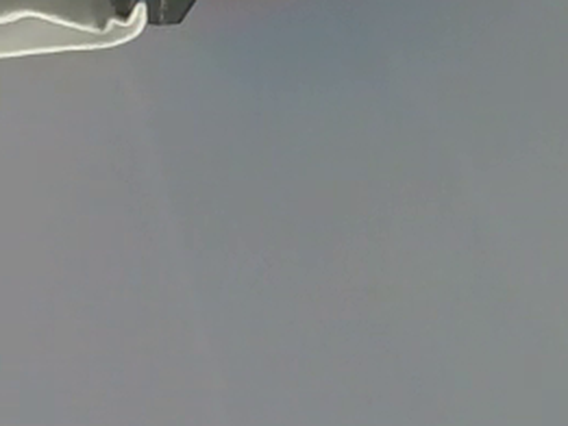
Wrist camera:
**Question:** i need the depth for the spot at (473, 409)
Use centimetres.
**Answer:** 46.1 centimetres

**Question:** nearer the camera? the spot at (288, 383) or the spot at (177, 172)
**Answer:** the spot at (288, 383)

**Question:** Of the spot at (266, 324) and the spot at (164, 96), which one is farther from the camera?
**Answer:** the spot at (164, 96)

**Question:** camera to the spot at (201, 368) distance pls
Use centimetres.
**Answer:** 49.1 centimetres

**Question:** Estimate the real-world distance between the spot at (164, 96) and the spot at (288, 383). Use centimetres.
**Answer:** 23.9 centimetres

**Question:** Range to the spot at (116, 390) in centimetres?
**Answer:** 48.9 centimetres

